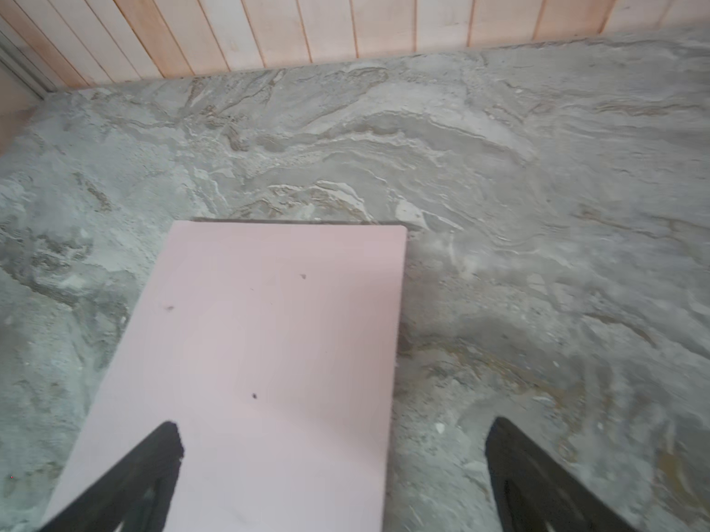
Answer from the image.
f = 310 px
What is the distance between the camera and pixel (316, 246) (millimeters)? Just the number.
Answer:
272
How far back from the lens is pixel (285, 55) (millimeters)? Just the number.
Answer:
445
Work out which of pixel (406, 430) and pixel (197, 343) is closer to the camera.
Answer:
pixel (406, 430)
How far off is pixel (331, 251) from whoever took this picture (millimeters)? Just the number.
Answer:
268
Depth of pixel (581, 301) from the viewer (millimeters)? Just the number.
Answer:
231
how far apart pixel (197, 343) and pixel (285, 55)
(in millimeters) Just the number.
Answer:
405
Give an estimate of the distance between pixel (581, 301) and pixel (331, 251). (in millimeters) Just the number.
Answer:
186
